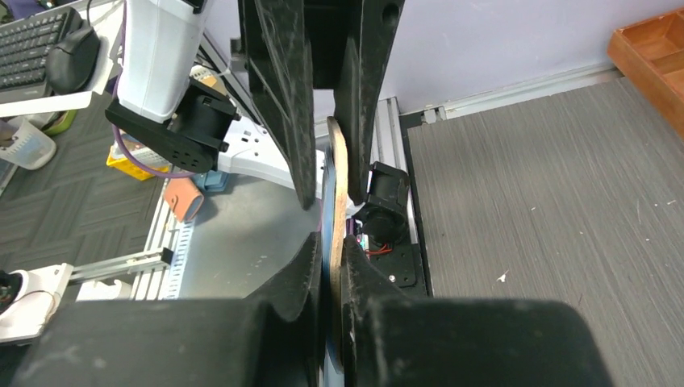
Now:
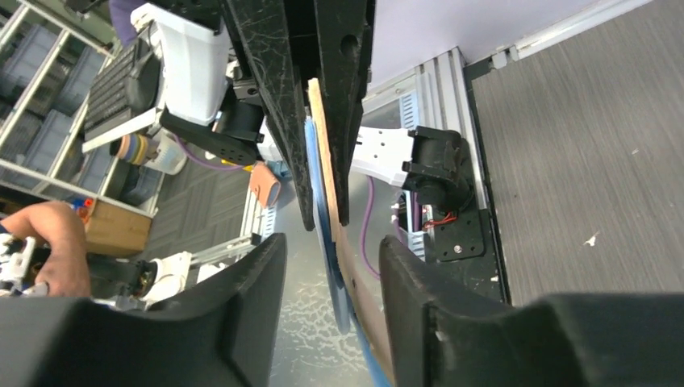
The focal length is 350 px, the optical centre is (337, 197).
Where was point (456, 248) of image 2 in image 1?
[391, 278]
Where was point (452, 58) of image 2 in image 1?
[391, 106]
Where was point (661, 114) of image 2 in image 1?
[549, 182]
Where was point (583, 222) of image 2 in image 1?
[496, 261]
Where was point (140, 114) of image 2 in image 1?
[63, 95]
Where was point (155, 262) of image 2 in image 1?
[18, 274]
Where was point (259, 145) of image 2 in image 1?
[221, 154]
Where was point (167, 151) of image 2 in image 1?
[27, 140]
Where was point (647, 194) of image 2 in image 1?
[541, 243]
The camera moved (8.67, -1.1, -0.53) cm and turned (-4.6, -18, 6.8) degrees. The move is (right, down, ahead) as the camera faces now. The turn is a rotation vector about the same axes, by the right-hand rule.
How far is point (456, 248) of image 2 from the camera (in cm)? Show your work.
Match in image 1: (391, 278)
Lens distortion: small
Without the rotation = (391, 278) rotated by (4.6, 18, -6.8) degrees = (520, 241)
Parallax in x = 520 - 456 = 64 px
Pixels from centre = 520 - 337 = 183 px
Depth = (focal length * move right - pixels from centre * move ahead) / parallax = (350 * 8.67 - 183 * (-0.53)) / 64 = (3034.5 - (-96.99)) / 64 = 3131.49 / 64 = 48.9 cm
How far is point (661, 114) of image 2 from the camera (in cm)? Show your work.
Match in image 1: (549, 182)
Lens distortion: small
Without the rotation = (549, 182) rotated by (4.6, 18, -6.8) degrees = (740, 103)
Parallax in x = 740 - 661 = 79 px
Pixels from centre = 740 - 337 = 403 px
Depth = (focal length * move right - pixels from centre * move ahead) / parallax = (350 * 8.67 - 403 * (-0.53)) / 79 = (3034.5 - (-213.59)) / 79 = 3248.09 / 79 = 41.1 cm
